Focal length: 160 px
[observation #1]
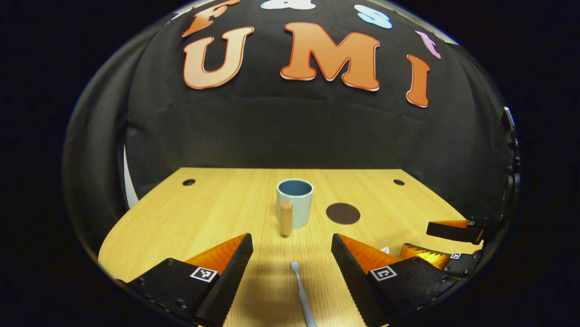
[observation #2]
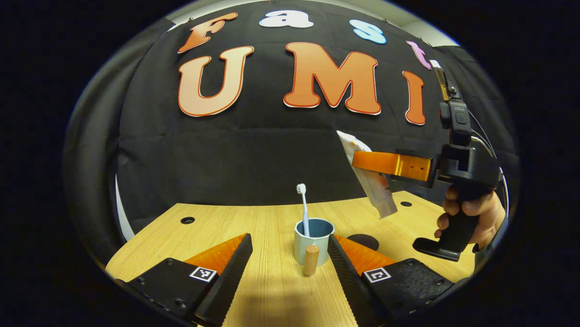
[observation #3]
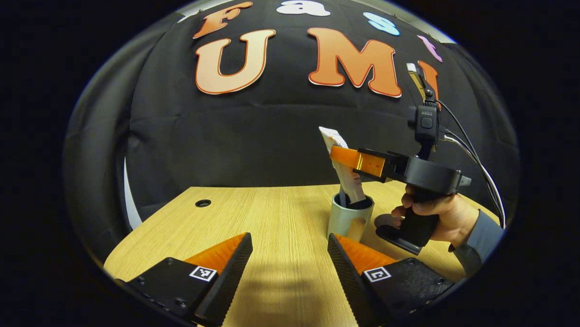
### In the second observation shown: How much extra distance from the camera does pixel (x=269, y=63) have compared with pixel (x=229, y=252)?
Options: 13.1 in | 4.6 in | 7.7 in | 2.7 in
13.1 in

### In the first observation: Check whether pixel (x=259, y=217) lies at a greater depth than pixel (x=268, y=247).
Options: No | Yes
Yes

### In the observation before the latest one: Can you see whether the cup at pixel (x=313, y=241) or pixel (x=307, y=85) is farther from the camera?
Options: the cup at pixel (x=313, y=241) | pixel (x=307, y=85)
pixel (x=307, y=85)

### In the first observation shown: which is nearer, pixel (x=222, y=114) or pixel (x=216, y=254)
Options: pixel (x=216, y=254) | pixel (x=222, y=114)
pixel (x=216, y=254)

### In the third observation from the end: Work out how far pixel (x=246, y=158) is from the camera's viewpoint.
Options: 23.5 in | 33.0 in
23.5 in

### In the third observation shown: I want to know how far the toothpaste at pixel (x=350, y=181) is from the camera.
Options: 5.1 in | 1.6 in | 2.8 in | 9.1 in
9.1 in

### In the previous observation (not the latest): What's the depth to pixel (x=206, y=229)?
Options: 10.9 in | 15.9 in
15.9 in

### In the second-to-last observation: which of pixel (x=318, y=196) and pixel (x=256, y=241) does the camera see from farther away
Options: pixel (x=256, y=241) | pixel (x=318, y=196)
pixel (x=318, y=196)

